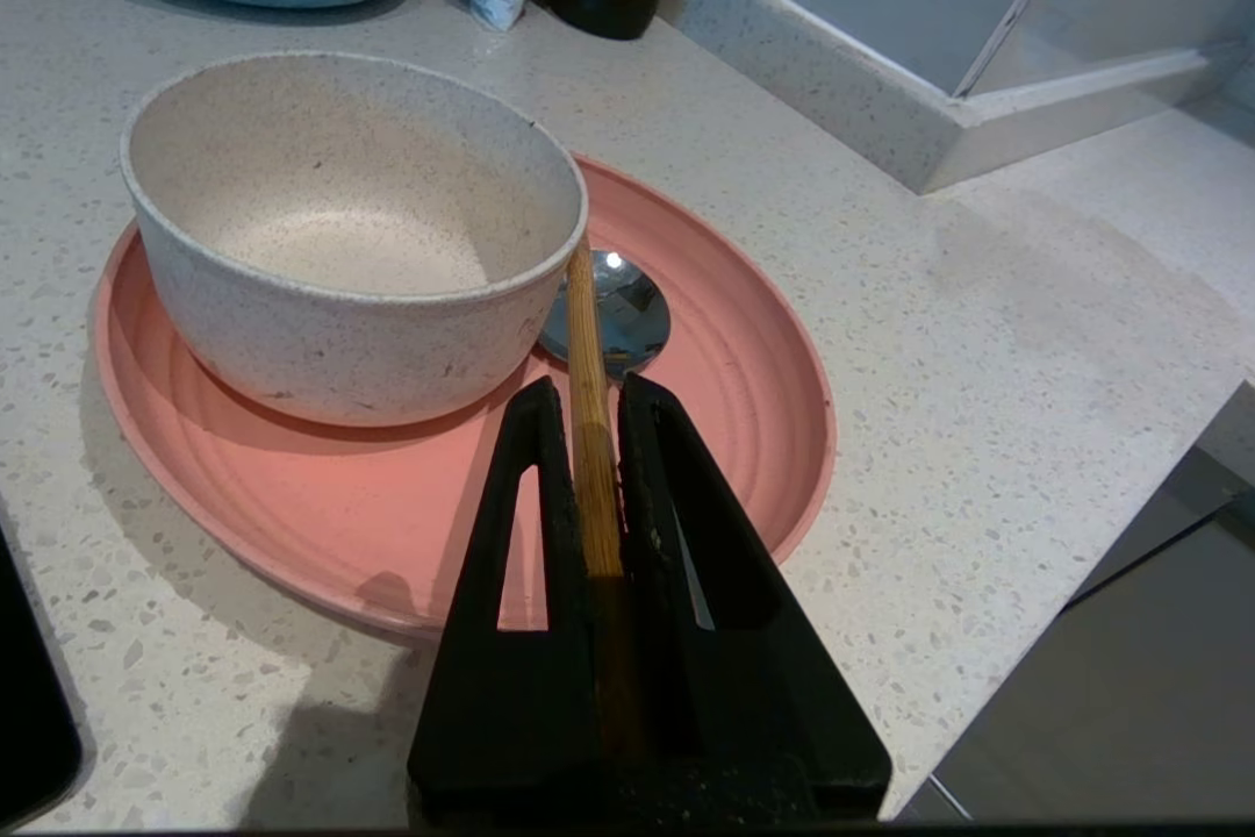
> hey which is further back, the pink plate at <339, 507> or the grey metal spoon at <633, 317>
the grey metal spoon
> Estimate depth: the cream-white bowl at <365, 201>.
24.7 cm
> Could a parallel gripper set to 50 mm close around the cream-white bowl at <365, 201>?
no
